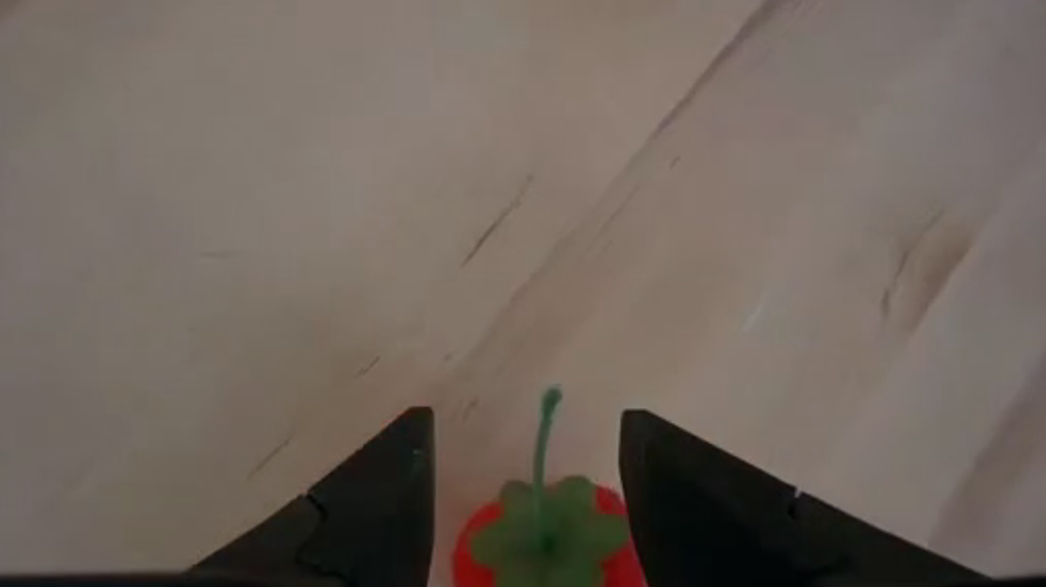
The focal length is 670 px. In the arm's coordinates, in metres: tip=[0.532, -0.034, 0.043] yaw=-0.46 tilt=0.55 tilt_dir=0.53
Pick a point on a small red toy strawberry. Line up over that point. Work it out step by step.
Small red toy strawberry: at (551, 581)
Going straight down, the gripper lands at: (452, 434)
Error right in the image ≈ 0.008 m
Error up in the image ≈ -0.024 m
Image right, in the arm's axes = (cos(yaw), sin(yaw)) = (cos(-0.46), sin(-0.46)) = (0.896, -0.444)
Image up, in the arm's axes = (-sin(yaw), cos(yaw)) = (0.444, 0.896)
Move = error right * image right + error up * image up = 0.008 * (0.896, -0.444) + (-0.024) * (0.444, 0.896) = (-0.003, -0.025) m
Target = tip + move = (0.532, -0.034) + (-0.003, -0.025) = (0.529, -0.059) m
Distance to move = sqrt((-0.003)^2 + (-0.025)^2) = 0.025 m
Lined up already (within 0.02 m)? 0.025 >= 0.02, so no
